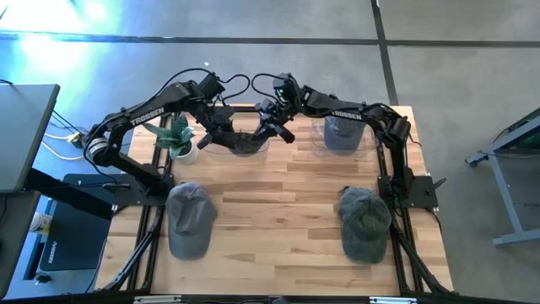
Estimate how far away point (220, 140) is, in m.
0.858
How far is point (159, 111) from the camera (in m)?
0.724
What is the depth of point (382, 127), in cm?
71.7
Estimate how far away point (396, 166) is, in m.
0.854
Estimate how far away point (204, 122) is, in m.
0.828
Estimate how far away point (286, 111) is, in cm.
84.7
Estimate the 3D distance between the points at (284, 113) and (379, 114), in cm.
28.0
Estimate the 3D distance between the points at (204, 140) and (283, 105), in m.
0.270
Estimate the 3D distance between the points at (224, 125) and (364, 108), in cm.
43.1
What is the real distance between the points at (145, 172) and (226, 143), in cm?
28.5
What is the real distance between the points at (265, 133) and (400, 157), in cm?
41.8
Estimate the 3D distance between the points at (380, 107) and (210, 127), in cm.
49.5
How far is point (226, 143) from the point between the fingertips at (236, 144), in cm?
3.7
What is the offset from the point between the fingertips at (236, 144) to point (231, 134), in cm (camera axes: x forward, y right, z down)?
0.2, -1.7, -3.3
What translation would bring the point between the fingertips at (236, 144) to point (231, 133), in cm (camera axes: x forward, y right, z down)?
0.0, -1.7, -3.6
